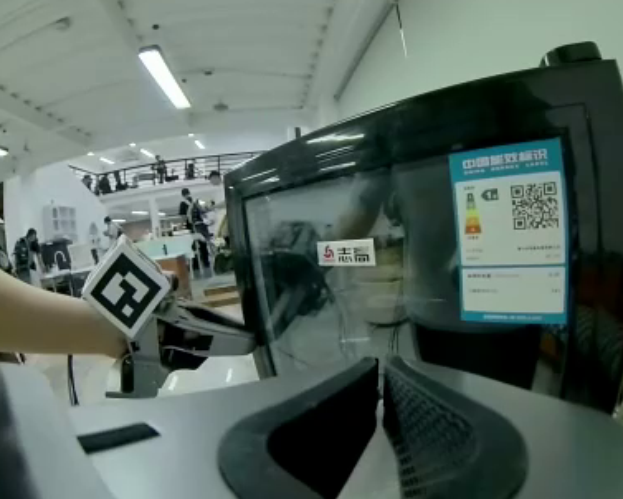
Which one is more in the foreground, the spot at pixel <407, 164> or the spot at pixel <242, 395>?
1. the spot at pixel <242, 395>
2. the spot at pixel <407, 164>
1
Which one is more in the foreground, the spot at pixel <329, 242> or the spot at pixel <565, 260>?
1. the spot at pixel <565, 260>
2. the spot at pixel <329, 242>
1
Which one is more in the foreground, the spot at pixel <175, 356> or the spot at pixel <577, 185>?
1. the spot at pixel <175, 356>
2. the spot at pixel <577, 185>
2
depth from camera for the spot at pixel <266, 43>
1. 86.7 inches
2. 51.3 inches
1
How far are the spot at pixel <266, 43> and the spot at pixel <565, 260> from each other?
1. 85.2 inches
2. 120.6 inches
2
